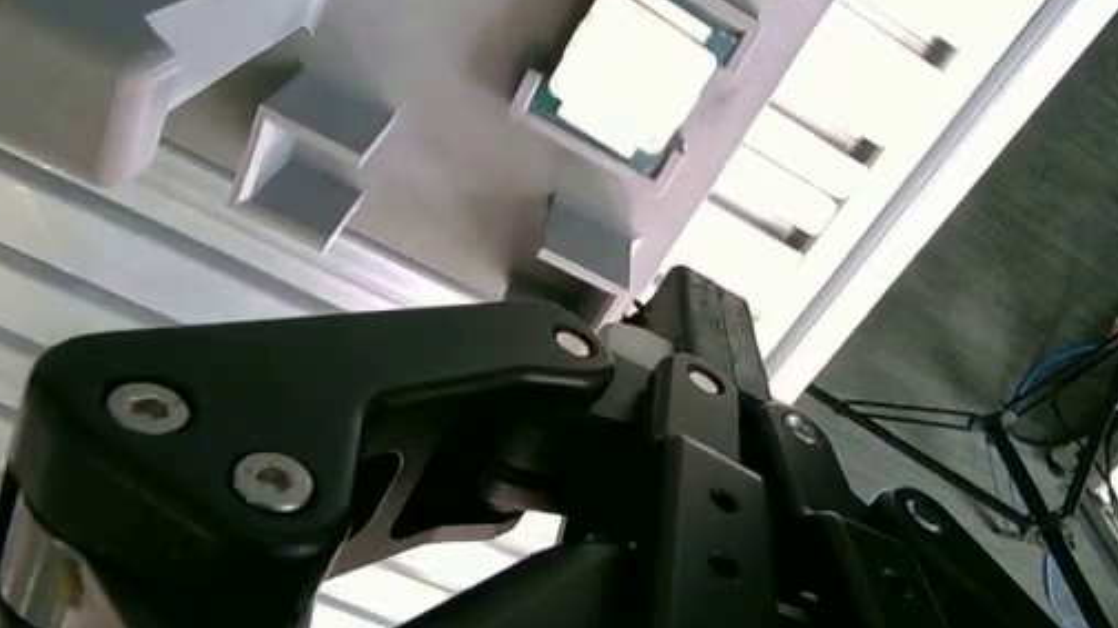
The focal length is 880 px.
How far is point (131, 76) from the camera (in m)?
0.157
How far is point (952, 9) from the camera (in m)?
0.285
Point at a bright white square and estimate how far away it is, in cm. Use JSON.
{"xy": [628, 80], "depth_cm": 27.7}
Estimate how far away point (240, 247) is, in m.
0.336
